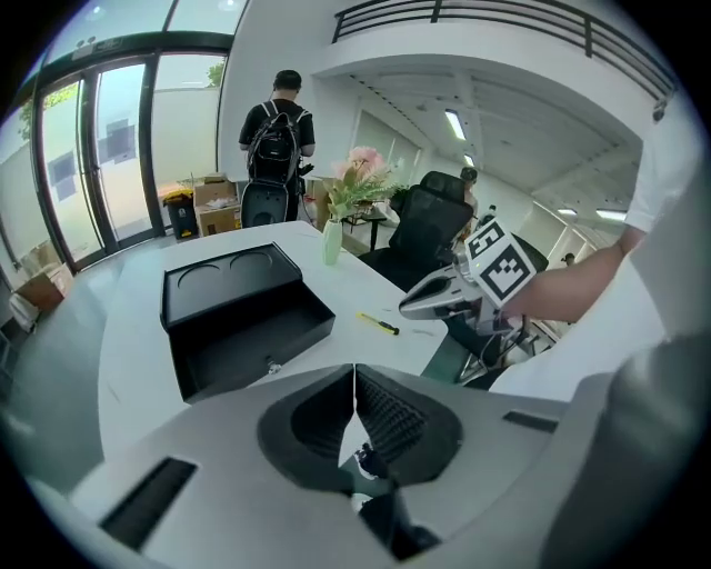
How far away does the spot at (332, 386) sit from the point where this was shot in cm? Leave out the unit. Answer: 7.7
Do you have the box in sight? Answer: Yes.
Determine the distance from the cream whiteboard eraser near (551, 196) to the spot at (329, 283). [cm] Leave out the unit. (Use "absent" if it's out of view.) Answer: absent
